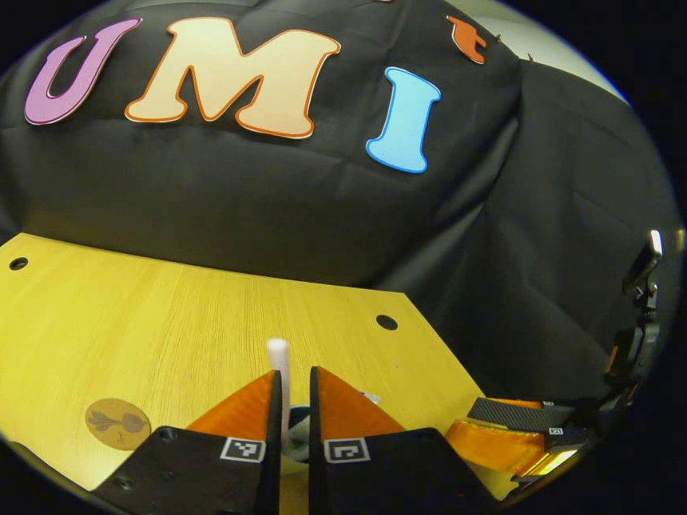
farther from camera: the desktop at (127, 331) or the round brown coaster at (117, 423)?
desktop
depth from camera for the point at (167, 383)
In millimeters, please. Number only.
239
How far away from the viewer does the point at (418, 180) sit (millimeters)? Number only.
577
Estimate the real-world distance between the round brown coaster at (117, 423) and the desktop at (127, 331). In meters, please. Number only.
0.179
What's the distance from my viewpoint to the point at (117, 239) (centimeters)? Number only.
39.2
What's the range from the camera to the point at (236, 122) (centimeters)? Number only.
37.3
